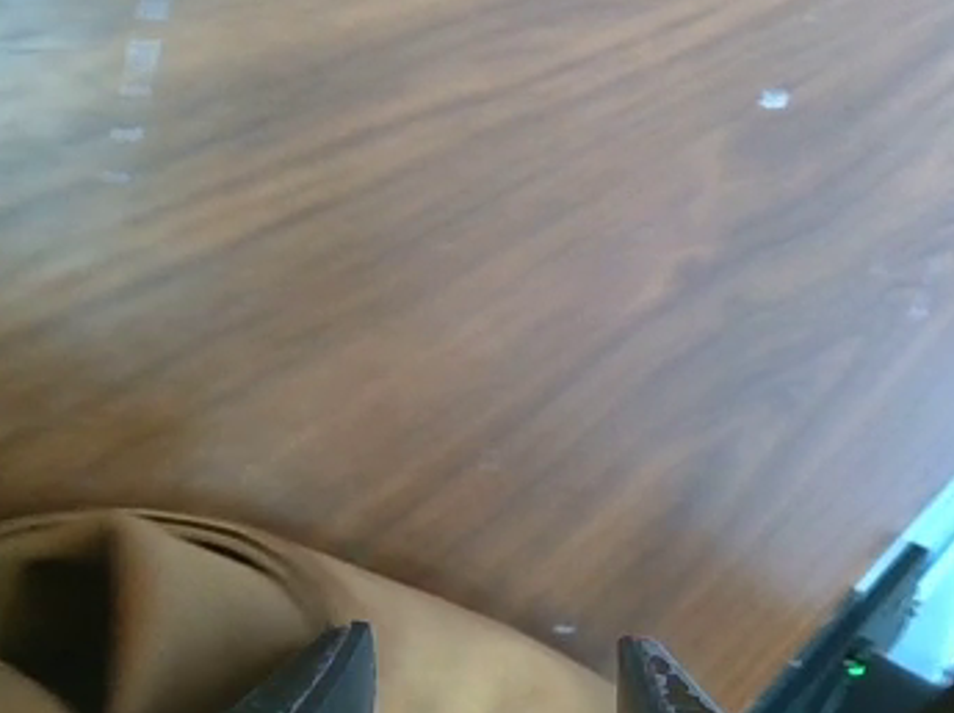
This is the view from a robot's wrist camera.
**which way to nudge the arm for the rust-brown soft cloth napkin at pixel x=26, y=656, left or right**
Left, judging by the image.

